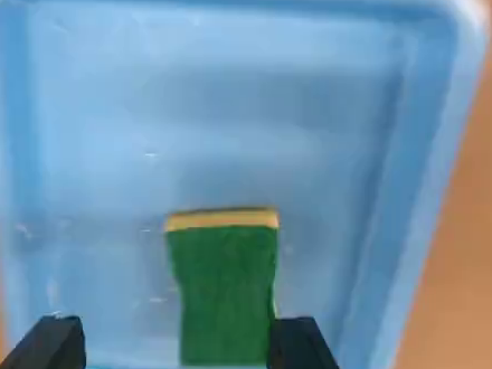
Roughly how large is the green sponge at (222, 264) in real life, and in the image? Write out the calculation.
Physical size ≈ 10.6 cm
Opposite edges: (222, 210), (222, 365)
Size in the image = 365 - 210 = 155 px
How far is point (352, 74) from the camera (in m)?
0.252
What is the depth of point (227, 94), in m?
0.258
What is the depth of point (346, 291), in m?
0.311
